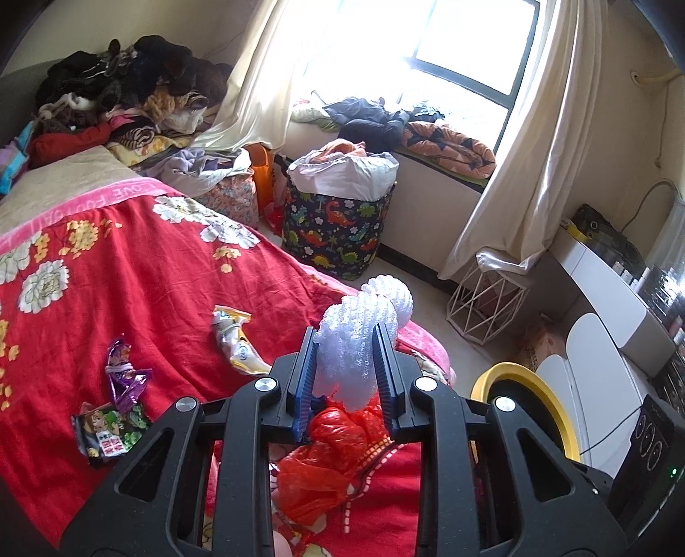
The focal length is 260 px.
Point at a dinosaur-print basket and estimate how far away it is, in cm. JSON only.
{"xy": [334, 235], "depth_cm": 120.1}
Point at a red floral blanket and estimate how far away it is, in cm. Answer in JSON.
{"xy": [144, 265], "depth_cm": 30.2}
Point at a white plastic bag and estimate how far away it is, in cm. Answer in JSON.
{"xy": [350, 177], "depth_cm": 105.5}
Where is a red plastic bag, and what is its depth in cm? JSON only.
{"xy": [315, 476], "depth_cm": 14.5}
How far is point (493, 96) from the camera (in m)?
1.461
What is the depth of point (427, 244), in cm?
148.6
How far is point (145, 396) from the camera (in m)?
0.161
